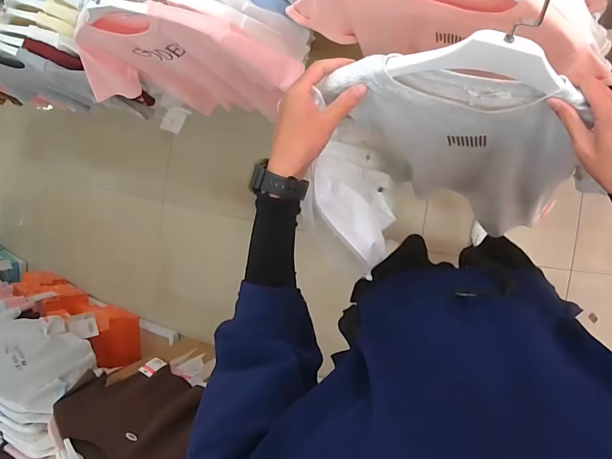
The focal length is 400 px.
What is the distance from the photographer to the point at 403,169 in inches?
29.45

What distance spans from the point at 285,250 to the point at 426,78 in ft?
0.792

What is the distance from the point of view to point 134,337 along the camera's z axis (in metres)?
1.902

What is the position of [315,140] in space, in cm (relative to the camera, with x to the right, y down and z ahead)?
(0.8, -9.0, 40.3)

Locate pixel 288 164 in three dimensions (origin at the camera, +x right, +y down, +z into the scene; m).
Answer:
(-0.019, -0.064, 0.398)

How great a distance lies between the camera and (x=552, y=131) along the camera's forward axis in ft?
1.219

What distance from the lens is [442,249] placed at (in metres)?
1.488

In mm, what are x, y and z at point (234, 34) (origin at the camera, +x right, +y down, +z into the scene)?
(-132, -295, 574)

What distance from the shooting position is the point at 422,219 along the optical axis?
1.458m

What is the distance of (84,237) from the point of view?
6.578ft

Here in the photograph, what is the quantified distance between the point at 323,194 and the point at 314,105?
10.7cm

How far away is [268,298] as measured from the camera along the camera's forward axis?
42.9cm

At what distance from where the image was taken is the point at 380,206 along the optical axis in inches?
27.43

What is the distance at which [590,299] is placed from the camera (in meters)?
1.278
